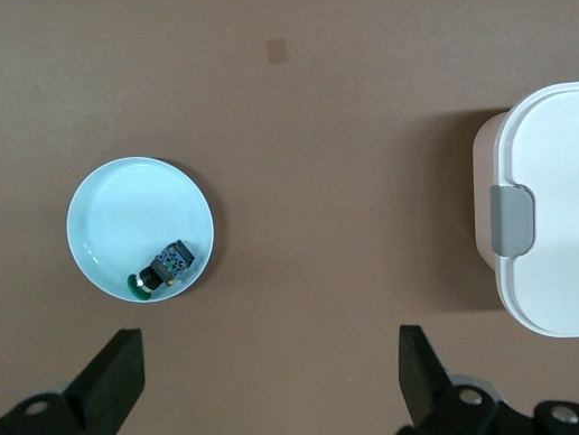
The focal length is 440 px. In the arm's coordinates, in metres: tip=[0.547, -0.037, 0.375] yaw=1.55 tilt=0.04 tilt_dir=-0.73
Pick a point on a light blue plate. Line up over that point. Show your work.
Light blue plate: at (137, 204)
Going straight down, the gripper lands at: (302, 183)
Gap right in the picture ≈ -0.210 m
Gap up in the picture ≈ -0.023 m
Picture right, in the arm's axes = (cos(yaw), sin(yaw)) = (cos(1.55), sin(1.55)) = (0.021, 1.000)
Picture up, in the arm's axes = (-sin(yaw), cos(yaw)) = (-1.000, 0.021)
Move = gap right × picture right + gap up × picture up = -0.210 × (0.021, 1.000) + (-0.023) × (-1.000, 0.021) = (0.019, -0.210) m
New position = tip + move = (0.547, -0.037) + (0.019, -0.210) = (0.566, -0.247) m
Length of the move = √(0.019² + (-0.210)²) = 0.211 m
Lined up already (within 0.02 m)? 0.211 ≥ 0.02, so no
